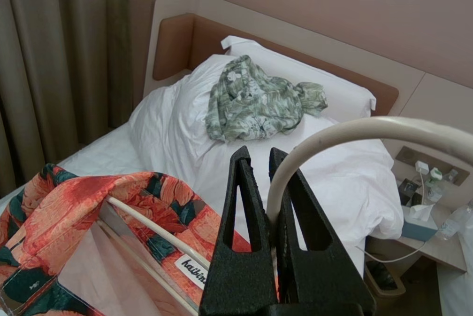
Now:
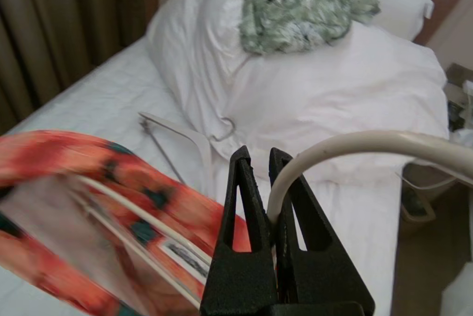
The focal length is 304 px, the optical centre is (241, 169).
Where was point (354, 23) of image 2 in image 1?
[305, 116]
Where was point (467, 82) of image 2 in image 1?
[418, 163]
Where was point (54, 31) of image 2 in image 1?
[47, 116]
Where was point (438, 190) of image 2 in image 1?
[405, 263]
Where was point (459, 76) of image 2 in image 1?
[411, 157]
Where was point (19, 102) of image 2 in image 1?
[3, 179]
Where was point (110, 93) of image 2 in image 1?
[89, 173]
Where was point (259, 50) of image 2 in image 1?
[222, 138]
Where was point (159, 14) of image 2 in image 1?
[141, 105]
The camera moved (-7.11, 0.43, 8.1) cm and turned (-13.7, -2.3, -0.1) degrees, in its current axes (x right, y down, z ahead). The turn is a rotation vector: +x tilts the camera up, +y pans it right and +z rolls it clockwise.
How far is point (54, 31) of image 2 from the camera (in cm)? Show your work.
Match in image 1: (47, 116)
Lens distortion: small
Without the rotation = (47, 116) rotated by (13.7, 2.3, 0.1) degrees = (51, 38)
Parallax in y = 38 - 31 = 7 px, too small to triangulate
Depth by eye: about 149.2 cm
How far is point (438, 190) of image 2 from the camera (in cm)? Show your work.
Match in image 1: (405, 263)
Lens distortion: small
Without the rotation = (405, 263) rotated by (13.7, 2.3, 0.1) degrees = (413, 189)
Parallax in x = 413 - 438 = -25 px
Pixels from centre = 413 - 241 = 172 px
Depth = (focal length * move right - pixels from centre * move ahead) / parallax = (304 * (-7.11) - 172 * 8.1) / (-25) = (-2161.44 - 1393.2) / (-25) = -3554.64 / (-25) = 142.2 cm
